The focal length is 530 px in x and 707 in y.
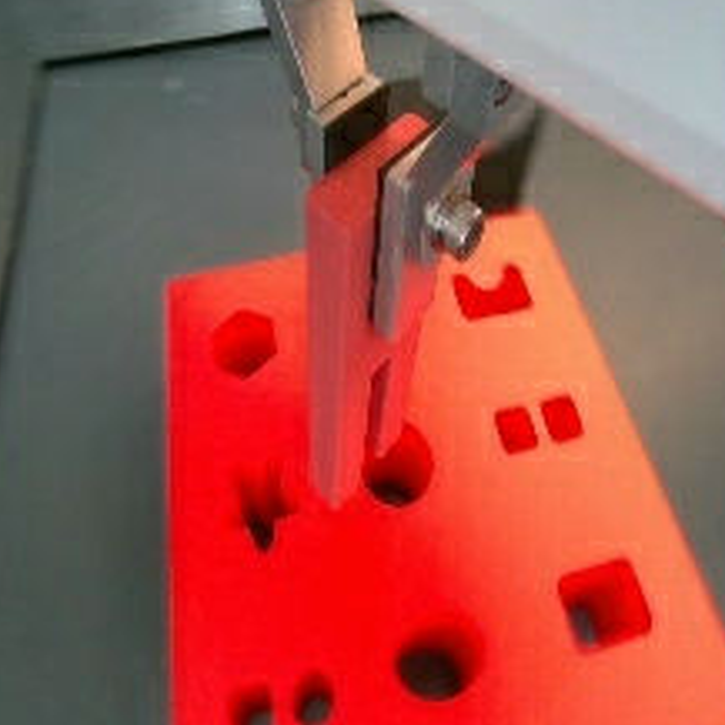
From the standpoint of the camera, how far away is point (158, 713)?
0.244 metres

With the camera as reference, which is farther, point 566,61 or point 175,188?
point 175,188

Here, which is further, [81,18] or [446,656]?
[81,18]

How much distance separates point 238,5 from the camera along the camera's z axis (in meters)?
0.491

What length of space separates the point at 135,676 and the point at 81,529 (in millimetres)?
72

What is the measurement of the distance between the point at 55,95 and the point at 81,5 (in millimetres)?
68

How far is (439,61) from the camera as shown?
10.7 centimetres

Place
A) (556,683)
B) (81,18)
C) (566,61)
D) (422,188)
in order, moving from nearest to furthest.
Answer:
(566,61), (422,188), (556,683), (81,18)

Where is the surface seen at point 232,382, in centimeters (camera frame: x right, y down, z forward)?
(-6.8, 0.8, 26.9)

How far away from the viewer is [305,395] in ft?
0.878

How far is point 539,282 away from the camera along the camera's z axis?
1.013ft

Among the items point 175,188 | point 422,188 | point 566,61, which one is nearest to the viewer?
point 566,61

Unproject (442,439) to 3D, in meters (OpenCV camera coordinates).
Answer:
(0.039, 0.029, 0.260)

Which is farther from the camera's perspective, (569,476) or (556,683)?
(569,476)

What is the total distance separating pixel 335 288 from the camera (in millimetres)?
129

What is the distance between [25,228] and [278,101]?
8.66 inches

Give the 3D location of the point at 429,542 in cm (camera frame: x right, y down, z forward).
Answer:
(3.0, 6.1, 23.6)

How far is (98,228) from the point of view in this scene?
38.5cm

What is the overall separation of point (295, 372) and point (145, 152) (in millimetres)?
250

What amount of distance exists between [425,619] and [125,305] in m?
0.257

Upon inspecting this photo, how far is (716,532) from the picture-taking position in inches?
11.77

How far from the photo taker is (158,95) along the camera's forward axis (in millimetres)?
462
